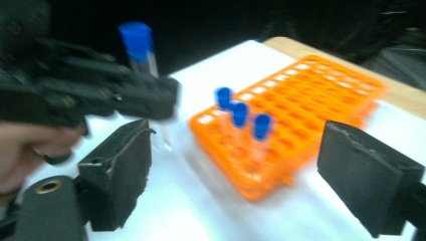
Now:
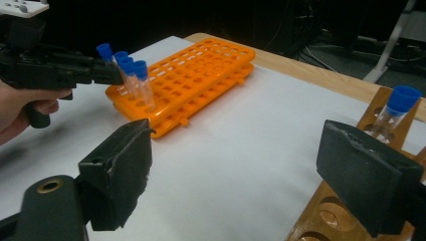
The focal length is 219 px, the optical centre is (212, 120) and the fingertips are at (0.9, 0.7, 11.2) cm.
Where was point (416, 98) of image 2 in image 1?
out of view
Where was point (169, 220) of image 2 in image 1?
out of view
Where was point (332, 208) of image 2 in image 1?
out of view
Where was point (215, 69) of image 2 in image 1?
[333, 109]
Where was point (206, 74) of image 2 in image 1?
[322, 116]
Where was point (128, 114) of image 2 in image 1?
[214, 159]
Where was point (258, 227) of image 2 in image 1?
out of view
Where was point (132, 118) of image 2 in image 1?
[220, 165]
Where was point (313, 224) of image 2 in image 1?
out of view
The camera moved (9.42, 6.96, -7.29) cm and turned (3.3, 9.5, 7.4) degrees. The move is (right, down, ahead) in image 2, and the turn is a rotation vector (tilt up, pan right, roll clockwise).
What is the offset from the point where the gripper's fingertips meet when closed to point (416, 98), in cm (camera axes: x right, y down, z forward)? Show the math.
Same point in image 1: out of view, so can't triangulate
Depth by eye ≈ 15.4 cm
Right of the camera ≈ 14.5 cm
Down from the camera ≈ -1.5 cm
From the fingertips = (right, down, depth) − fingertips = (14.5, -1.5, 15.4) − (0.9, 0.7, 11.2) = (13.6, -2.2, 4.2) cm
Is that point where the fingertips would close? no
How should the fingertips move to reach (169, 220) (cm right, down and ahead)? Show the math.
Same point in image 1: out of view, so can't triangulate
Depth by eye ≈ 23.0 cm
Right of the camera = (x − centre x) × depth / focal length = (169 − 212) × 23.0 / 219 = -4.5 cm
Down from the camera = (y − centre y) × depth / focal length = (220 − 120) × 23.0 / 219 = 10.5 cm
From the fingertips = (right, down, depth) − fingertips = (-4.5, 10.5, 23.0) − (0.9, 0.7, 11.2) = (-5.4, 9.8, 11.8) cm
Is that point where the fingertips would close? no
